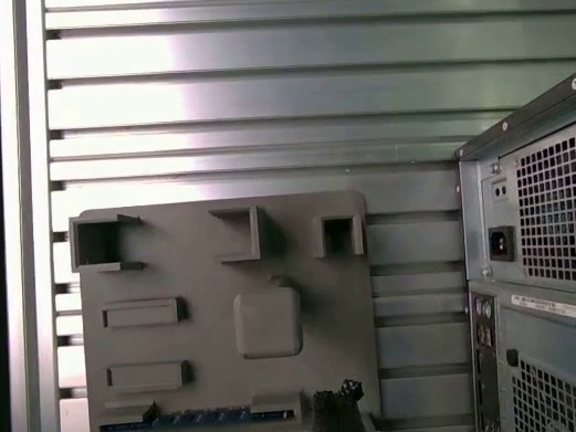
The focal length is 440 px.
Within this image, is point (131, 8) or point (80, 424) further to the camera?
point (131, 8)

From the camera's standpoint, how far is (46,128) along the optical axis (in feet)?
1.14

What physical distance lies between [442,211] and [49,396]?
0.33 metres

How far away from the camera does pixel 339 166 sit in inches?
13.36

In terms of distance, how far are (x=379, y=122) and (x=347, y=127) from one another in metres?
0.03

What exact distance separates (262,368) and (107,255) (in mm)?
142

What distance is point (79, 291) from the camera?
33.8cm

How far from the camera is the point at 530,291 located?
9.38 inches

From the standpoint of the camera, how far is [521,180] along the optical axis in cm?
26.4

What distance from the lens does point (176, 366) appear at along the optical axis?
31.3 cm

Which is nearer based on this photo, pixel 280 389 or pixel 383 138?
pixel 280 389

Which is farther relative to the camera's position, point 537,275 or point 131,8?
point 131,8

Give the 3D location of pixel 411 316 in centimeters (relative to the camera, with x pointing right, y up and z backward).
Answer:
(9.6, -7.8, -33.0)

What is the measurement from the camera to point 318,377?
32.1cm

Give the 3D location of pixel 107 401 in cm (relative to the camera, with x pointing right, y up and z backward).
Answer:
(-13.3, -13.7, -32.2)

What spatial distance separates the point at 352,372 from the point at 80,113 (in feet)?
0.94

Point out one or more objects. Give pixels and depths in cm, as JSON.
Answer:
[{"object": "ram", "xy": [195, 418], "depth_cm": 30.4}]

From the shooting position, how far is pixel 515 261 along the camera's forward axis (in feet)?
0.90
